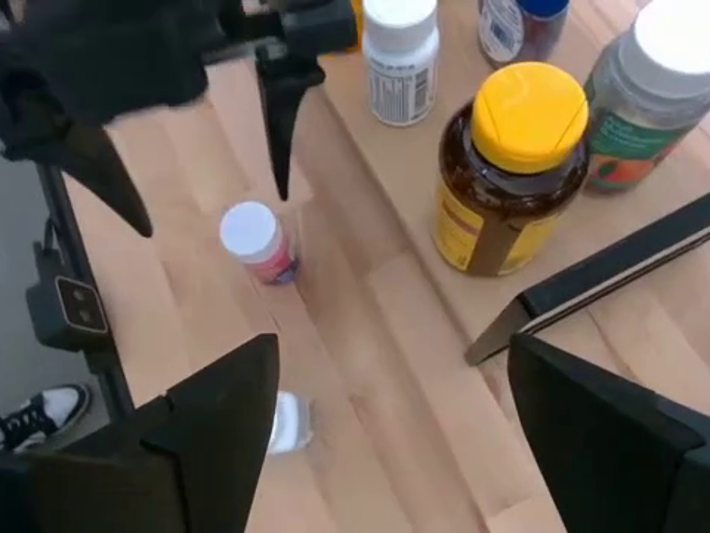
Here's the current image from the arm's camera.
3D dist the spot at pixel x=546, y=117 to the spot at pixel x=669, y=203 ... 0.182 meters
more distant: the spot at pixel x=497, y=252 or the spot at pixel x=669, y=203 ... the spot at pixel x=669, y=203
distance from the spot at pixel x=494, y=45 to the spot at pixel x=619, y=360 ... 0.241 meters
